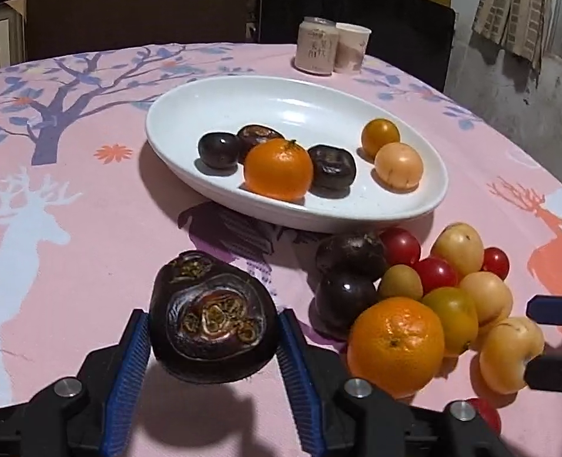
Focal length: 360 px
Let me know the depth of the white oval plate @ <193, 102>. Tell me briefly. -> Maybe 32.7 centimetres.
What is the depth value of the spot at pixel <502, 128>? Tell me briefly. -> Around 143.5 centimetres.
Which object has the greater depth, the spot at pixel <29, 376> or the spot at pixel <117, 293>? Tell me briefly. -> The spot at pixel <117, 293>.
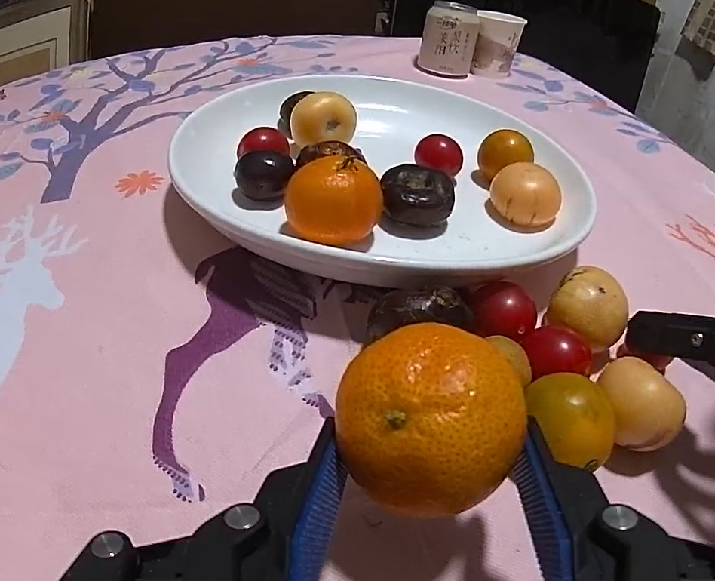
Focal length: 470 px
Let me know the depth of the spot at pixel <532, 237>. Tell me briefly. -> Maybe 24.8 centimetres.
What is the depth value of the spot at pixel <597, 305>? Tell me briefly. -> Around 17.5 centimetres.
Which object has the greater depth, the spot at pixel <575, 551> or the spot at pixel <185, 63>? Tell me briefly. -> The spot at pixel <185, 63>.
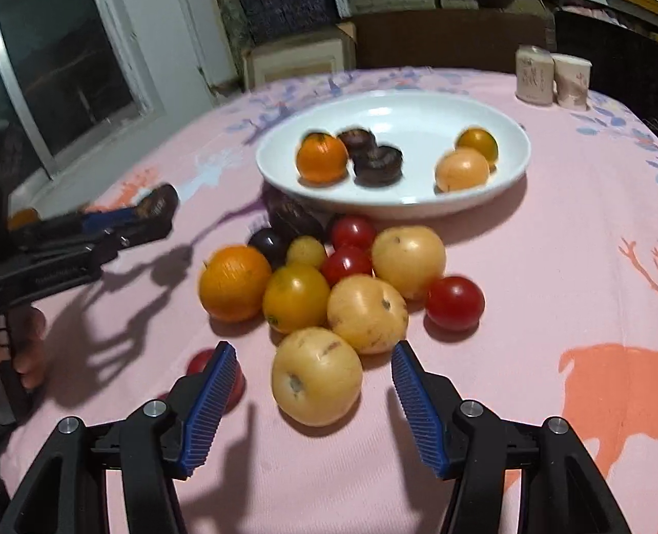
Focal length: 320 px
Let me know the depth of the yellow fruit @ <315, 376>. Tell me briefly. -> Maybe 11.5 centimetres.
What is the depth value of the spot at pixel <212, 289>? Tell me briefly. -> Around 16.3 centimetres.
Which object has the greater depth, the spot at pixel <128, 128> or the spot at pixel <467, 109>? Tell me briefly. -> The spot at pixel <128, 128>.
